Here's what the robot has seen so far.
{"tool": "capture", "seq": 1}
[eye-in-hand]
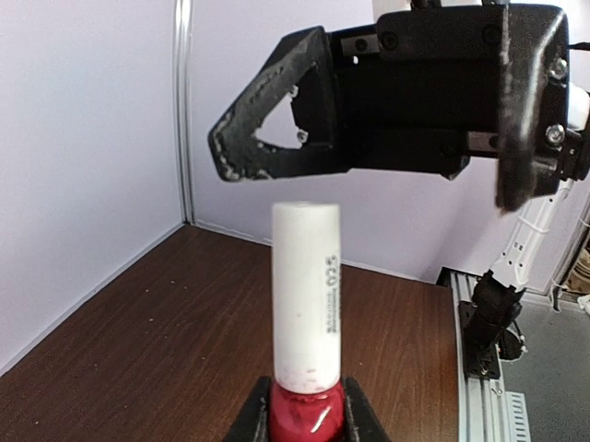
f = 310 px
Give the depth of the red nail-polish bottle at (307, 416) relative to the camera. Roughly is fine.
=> About 6 cm.
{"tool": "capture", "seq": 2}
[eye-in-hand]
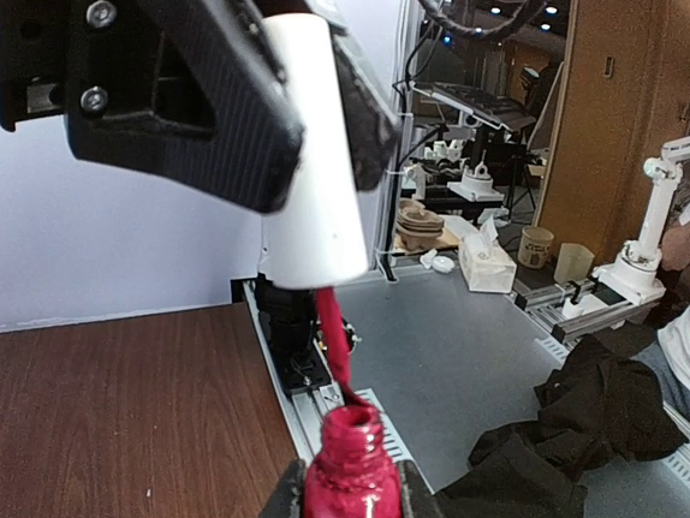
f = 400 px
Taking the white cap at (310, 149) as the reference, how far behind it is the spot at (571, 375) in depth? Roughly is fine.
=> About 42 cm.
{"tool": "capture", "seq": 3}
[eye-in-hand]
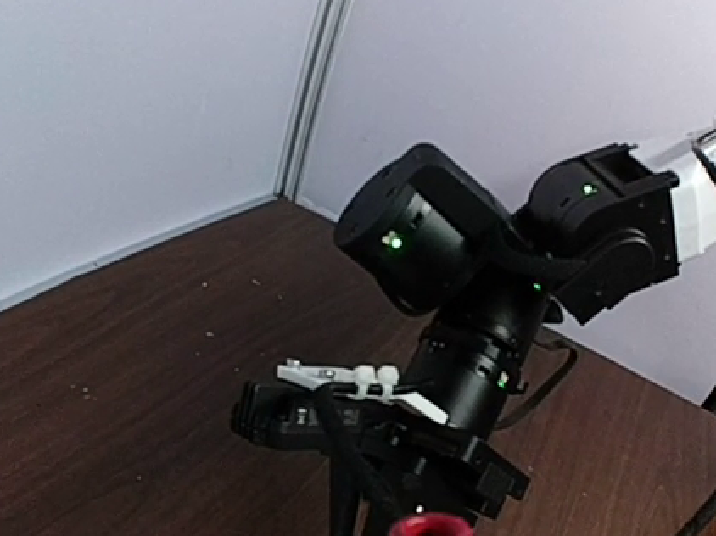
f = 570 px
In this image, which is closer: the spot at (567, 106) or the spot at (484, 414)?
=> The spot at (484, 414).
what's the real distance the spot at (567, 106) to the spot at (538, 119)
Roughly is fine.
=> About 4 cm.
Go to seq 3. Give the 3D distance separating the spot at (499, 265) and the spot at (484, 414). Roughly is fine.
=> About 8 cm.
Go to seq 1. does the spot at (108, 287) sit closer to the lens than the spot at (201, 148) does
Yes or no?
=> Yes.
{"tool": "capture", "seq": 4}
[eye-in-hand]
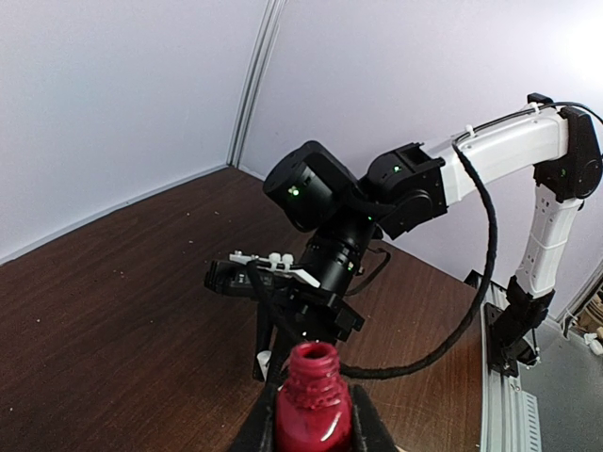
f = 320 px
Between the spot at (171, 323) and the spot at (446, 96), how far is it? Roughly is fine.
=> About 67 cm.
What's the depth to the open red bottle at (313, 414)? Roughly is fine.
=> About 7 cm.
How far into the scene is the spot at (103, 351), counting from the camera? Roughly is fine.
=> About 30 cm.
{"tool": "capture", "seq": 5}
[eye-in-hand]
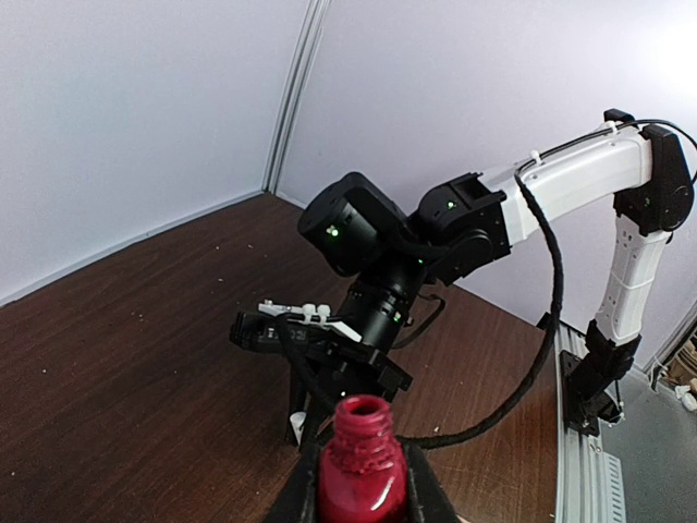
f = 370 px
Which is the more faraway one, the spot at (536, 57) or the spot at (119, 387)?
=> The spot at (536, 57).
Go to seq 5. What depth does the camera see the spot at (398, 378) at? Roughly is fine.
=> About 29 cm.
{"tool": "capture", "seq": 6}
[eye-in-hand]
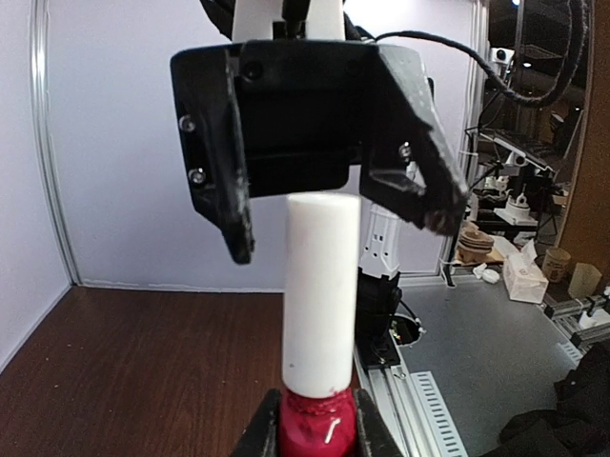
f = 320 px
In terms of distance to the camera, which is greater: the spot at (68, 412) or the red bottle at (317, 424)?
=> The spot at (68, 412).
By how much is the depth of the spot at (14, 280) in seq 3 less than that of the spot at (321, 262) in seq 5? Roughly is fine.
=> 13 cm.
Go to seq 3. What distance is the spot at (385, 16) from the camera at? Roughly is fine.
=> About 76 cm.
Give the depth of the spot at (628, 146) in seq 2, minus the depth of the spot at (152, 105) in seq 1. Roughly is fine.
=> 146 cm.
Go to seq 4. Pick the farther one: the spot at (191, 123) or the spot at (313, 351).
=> The spot at (191, 123).
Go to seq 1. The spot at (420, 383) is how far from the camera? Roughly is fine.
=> About 43 cm.
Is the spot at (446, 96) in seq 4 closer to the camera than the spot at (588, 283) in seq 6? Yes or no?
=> Yes.
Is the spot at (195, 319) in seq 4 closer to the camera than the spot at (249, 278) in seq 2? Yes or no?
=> Yes.
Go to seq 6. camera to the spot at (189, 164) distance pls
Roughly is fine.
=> About 12 cm.
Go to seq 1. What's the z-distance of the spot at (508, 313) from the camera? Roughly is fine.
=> About 41 cm.
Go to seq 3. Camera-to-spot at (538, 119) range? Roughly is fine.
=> About 69 cm.
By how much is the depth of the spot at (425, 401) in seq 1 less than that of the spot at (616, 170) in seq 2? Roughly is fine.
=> 182 cm.
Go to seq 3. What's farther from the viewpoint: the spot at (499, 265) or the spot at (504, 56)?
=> The spot at (504, 56).
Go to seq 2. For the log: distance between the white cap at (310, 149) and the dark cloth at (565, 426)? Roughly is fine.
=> About 48 cm.
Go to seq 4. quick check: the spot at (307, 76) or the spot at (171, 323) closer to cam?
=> The spot at (171, 323).
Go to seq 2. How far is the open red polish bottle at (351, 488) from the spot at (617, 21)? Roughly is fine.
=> About 306 cm.
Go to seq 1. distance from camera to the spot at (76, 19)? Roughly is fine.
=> About 37 cm.
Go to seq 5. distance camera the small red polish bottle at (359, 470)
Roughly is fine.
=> About 7 cm.
